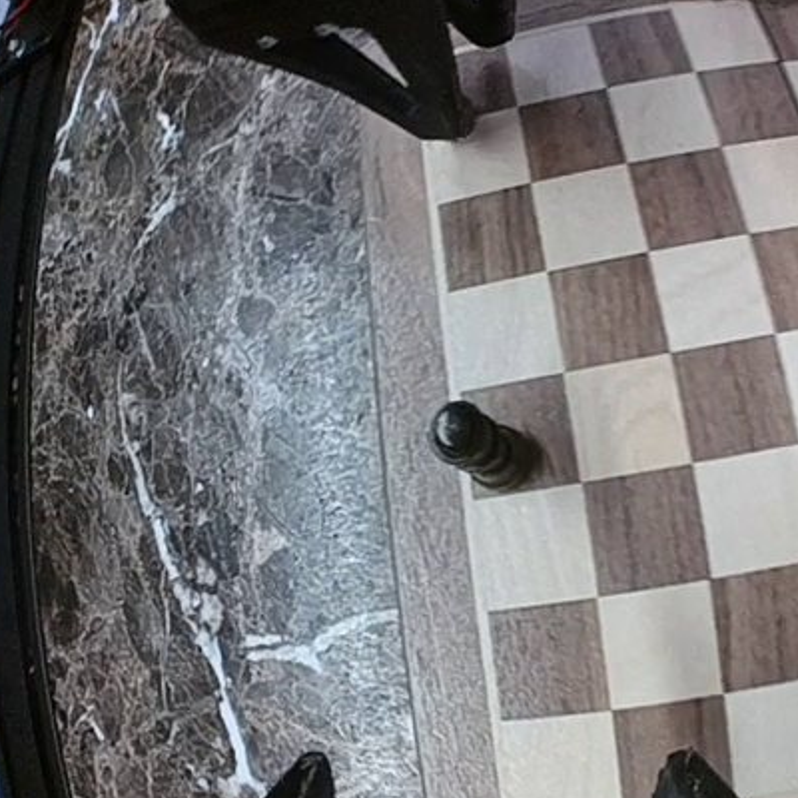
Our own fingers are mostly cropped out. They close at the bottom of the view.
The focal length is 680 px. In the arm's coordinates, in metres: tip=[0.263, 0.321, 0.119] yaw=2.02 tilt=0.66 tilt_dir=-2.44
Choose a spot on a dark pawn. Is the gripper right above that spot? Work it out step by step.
Dark pawn: pixel (481, 447)
Where the gripper would land: (559, 693)
Error right in the picture ≈ -0.011 m
Error up in the picture ≈ 0.060 m
Picture right, in the arm's axes = (cos(yaw), sin(yaw)) = (cos(2.02), sin(2.02)) = (-0.434, 0.901)
Picture up, in the arm's axes = (-sin(yaw), cos(yaw)) = (-0.901, -0.434)
Move = error right × picture right + error up × picture up = -0.011 × (-0.434, 0.901) + 0.060 × (-0.901, -0.434) = (-0.049, -0.036) m
Target = tip + move = (0.263, 0.321) + (-0.049, -0.036) = (0.214, 0.285) m
Distance to move = √((-0.049)² + (-0.036)²) = 0.061 m
Lined up (within 0.02 m)? 0.061 ≥ 0.02, so no
